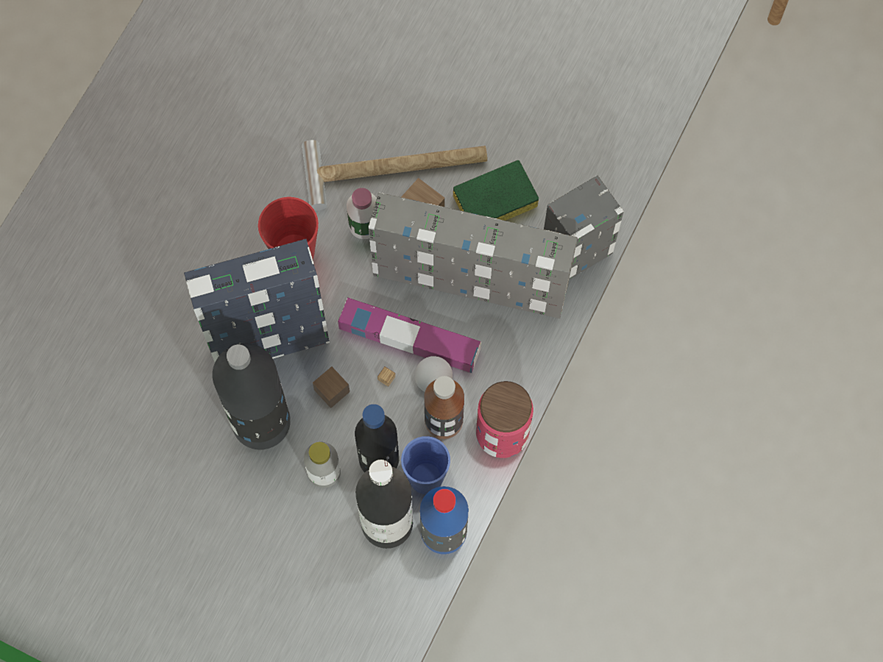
**Camera distance of the box near <586, 222>? A rough figure will do.**
The camera is 2.4 metres from the box near <586, 222>.

**Tell me the distance from the viewpoint to the bottle near <444, 519>. A rough figure will do.**
Somewhere near 2.3 metres.

**Does the point at <767, 371> lie farther from the camera than the block near <331, 387>? (yes/no)**
Yes

**Which sits in front relative to the camera, the point at <870, 534> or the point at <317, 385>?**
The point at <317, 385>.

